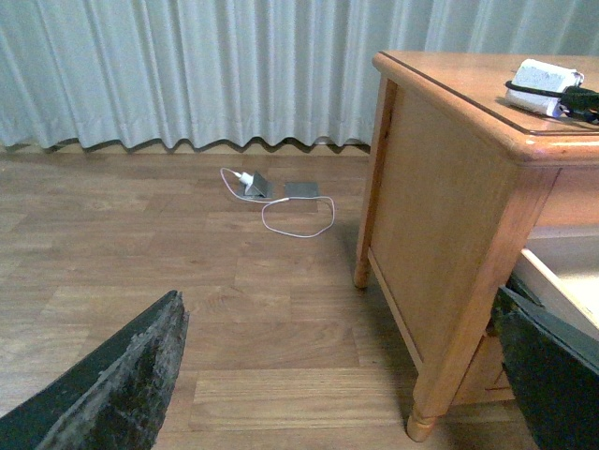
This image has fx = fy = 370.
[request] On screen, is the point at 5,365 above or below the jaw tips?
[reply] below
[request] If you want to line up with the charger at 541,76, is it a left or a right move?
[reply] right
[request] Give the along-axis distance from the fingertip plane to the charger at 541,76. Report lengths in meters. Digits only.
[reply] 0.268
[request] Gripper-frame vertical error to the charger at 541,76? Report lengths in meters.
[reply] up 0.024
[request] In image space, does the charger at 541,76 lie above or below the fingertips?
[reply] above
